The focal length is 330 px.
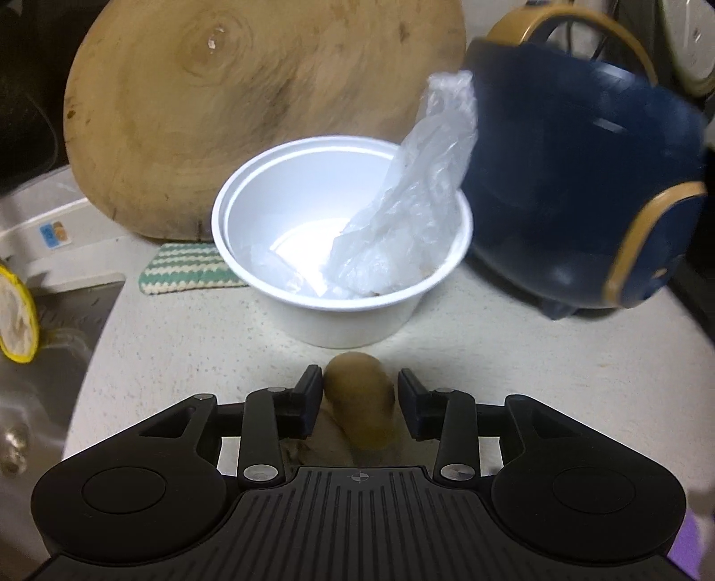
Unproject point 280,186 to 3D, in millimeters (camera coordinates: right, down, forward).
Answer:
(-54, -75, 221)

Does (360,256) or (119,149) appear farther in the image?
(119,149)

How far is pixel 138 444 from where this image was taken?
0.061m

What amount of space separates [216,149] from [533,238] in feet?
0.814

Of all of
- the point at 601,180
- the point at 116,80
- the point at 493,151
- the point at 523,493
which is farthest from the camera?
the point at 116,80

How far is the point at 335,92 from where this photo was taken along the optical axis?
8.98 inches

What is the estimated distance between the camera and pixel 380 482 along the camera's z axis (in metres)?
0.060

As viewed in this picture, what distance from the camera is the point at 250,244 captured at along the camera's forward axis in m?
0.206

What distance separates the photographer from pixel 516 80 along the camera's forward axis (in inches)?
5.72

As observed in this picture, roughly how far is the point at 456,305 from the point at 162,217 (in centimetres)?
26.7

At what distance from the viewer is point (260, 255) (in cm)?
21.6

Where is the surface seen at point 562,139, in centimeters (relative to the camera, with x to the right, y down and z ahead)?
(10.8, -8.2, 13.9)

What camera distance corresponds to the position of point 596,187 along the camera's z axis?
13.9cm

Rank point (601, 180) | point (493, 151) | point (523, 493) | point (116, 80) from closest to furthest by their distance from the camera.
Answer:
point (523, 493) → point (601, 180) → point (493, 151) → point (116, 80)

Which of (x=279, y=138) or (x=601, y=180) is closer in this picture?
(x=601, y=180)

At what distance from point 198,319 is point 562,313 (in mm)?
278

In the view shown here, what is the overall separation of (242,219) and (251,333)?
0.079m

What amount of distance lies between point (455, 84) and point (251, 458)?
21.6cm

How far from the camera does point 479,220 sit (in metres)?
0.212

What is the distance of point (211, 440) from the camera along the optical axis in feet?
0.250

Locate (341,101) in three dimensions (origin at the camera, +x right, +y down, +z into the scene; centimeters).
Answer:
(-1.3, -15.1, 23.2)

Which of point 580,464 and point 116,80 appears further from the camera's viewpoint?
point 116,80

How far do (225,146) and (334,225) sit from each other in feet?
0.380
